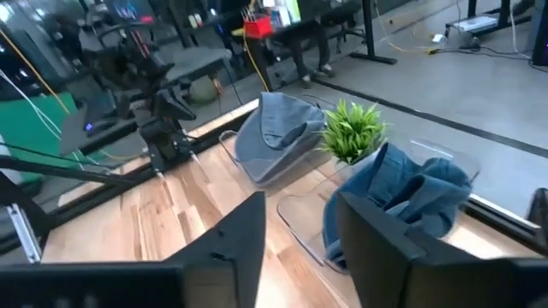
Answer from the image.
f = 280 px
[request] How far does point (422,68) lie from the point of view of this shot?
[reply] roughly 2.76 meters
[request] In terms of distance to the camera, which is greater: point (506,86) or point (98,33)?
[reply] point (506,86)
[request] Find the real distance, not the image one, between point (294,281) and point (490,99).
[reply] roughly 2.34 meters
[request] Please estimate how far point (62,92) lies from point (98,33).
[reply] roughly 3.29 meters
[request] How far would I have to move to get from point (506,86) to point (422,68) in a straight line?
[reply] roughly 0.78 meters
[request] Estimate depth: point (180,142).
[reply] roughly 0.83 meters
